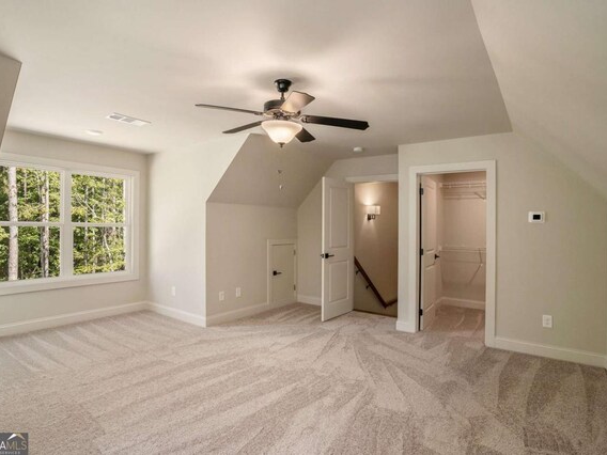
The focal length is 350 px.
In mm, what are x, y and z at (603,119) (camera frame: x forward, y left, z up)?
(1783, -1507, 545)

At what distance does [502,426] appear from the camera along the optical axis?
92.5 inches

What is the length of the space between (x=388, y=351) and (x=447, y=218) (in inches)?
123

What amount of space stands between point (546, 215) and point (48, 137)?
19.0 feet

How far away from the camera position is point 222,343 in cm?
395

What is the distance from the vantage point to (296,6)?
168cm

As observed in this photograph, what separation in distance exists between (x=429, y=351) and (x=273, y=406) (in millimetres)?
1883

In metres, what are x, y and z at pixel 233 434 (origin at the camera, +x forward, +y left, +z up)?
(2.25, 0.44, -1.31)

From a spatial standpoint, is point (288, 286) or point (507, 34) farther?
point (288, 286)

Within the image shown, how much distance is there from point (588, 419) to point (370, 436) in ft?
5.14

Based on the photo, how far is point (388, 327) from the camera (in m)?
4.56

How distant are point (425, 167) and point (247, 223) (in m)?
2.57

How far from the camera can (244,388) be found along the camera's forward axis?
2.87 meters

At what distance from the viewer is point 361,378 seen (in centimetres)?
306

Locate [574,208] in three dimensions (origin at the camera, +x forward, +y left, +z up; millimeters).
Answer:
(3514, -2683, 185)

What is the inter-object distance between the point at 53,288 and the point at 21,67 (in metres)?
3.11

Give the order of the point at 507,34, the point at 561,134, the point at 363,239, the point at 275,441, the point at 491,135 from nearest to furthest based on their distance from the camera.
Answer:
1. the point at 507,34
2. the point at 275,441
3. the point at 561,134
4. the point at 491,135
5. the point at 363,239

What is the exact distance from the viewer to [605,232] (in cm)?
339

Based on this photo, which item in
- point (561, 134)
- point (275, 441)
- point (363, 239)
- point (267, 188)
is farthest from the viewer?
point (363, 239)

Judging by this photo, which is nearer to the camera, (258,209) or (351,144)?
(351,144)

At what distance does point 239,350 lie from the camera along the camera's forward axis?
372cm

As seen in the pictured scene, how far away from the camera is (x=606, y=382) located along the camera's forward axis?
9.89ft

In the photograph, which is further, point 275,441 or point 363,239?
point 363,239
